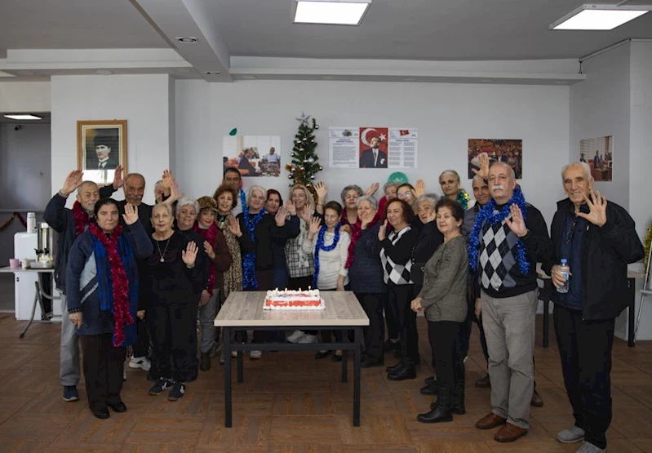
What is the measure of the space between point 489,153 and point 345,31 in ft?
9.62

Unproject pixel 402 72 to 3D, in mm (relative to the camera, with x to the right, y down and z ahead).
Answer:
(974, -1957, 7297)

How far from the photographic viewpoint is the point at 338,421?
159 inches

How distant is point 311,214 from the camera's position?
566 cm

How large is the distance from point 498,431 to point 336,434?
3.50 feet

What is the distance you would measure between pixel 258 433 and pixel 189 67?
4625mm

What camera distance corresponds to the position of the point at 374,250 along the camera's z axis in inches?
198

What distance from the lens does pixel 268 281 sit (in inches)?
214

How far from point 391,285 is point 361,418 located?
3.98 feet

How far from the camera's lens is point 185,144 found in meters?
7.72

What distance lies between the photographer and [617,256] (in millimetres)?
3283

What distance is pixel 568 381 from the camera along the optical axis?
3.62 m

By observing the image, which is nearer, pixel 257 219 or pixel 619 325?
pixel 257 219

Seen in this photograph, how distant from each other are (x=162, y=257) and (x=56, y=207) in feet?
2.78

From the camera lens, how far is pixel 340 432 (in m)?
3.85

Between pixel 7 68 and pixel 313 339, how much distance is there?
4.93 m

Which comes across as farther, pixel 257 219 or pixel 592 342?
pixel 257 219

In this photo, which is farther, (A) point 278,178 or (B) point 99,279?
(A) point 278,178

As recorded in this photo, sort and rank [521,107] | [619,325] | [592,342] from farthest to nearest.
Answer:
[521,107] → [619,325] → [592,342]

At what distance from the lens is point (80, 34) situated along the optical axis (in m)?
6.27

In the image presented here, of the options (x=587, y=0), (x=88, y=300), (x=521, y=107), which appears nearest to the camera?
(x=88, y=300)

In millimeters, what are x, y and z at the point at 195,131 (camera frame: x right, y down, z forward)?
(-1753, -1271, 7719)

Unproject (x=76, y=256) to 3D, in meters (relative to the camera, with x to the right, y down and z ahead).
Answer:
(-1.74, 0.21, 4.00)
